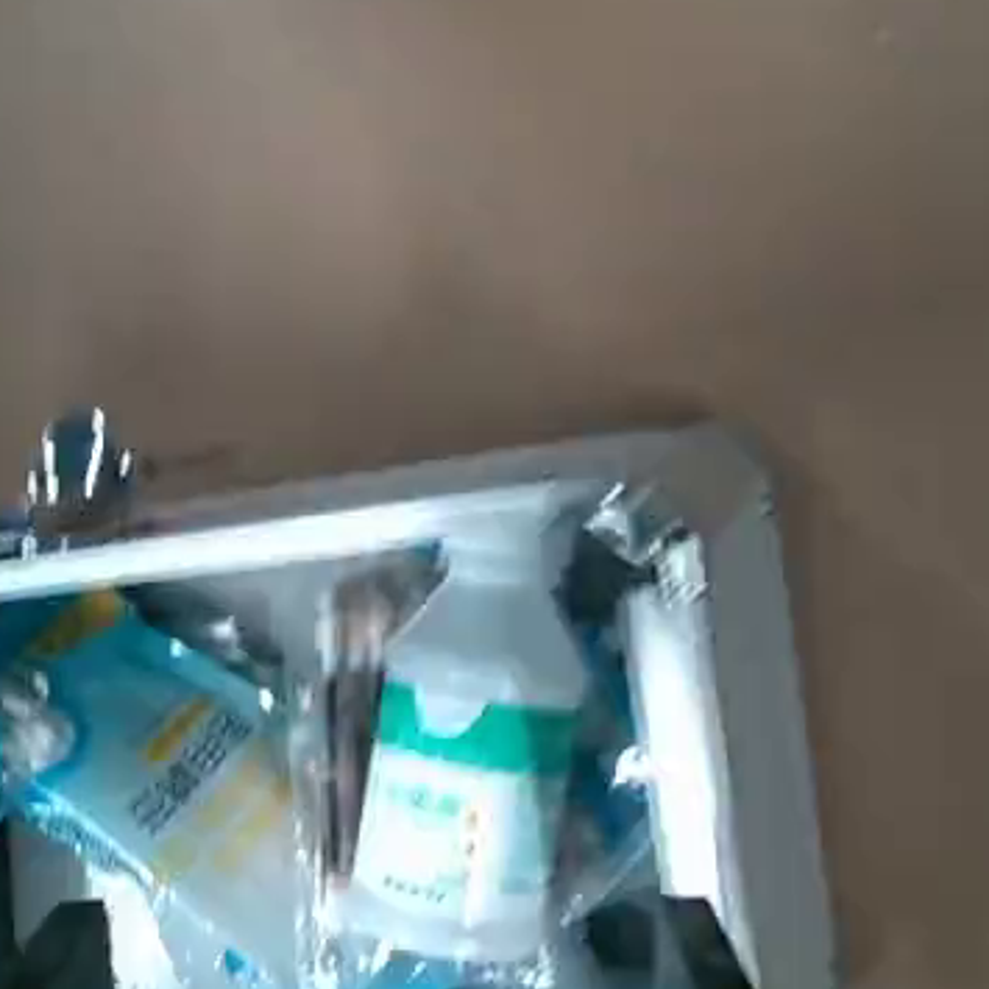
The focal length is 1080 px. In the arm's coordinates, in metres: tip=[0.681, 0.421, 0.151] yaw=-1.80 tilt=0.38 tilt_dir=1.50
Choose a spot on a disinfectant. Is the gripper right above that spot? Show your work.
Disinfectant: at (461, 784)
Where the gripper would land: (546, 745)
Gap right in the image ≈ -0.015 m
Gap up in the image ≈ -0.007 m
Image right, in the arm's axes = (cos(yaw), sin(yaw)) = (cos(-1.80), sin(-1.80)) = (-0.227, -0.974)
Image up, in the arm's axes = (-sin(yaw), cos(yaw)) = (0.974, -0.227)
Move = gap right × image right + gap up × image up = -0.015 × (-0.227, -0.974) + (-0.007) × (0.974, -0.227) = (-0.003, 0.016) m
Goal = tip + move = (0.681, 0.421) + (-0.003, 0.016) = (0.678, 0.437) m
Length of the move = √((-0.003)² + 0.016²) = 0.016 m
Lined up (within 0.02 m)? 0.016 < 0.02, so yes
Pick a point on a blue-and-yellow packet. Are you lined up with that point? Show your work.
Blue-and-yellow packet: at (126, 756)
Where the gripper would land: (546, 745)
Gap right in the image ≈ -0.122 m
Gap up in the image ≈ -0.025 m
Image right, in the arm's axes = (cos(yaw), sin(yaw)) = (cos(-1.80), sin(-1.80)) = (-0.227, -0.974)
Image up, in the arm's axes = (-sin(yaw), cos(yaw)) = (0.974, -0.227)
Move = gap right × image right + gap up × image up = -0.122 × (-0.227, -0.974) + (-0.025) × (0.974, -0.227) = (0.003, 0.125) m
Goal = tip + move = (0.681, 0.421) + (0.003, 0.125) = (0.684, 0.546) m
Length of the move = √(0.003² + 0.125²) = 0.125 m
Lined up (within 0.02 m)? 0.125 ≥ 0.02, so no
